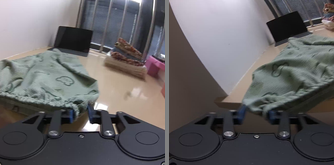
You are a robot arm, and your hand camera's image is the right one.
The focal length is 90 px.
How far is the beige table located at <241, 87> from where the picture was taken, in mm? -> The camera is 396 millimetres from the beige table located at <241, 87>.
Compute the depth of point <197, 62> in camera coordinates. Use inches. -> Its depth is about 12.3 inches.
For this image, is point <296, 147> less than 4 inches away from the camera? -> yes
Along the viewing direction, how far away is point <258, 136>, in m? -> About 0.056 metres.
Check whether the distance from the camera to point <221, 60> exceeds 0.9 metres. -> no
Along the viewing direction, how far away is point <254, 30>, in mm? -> Approximately 599 millimetres.
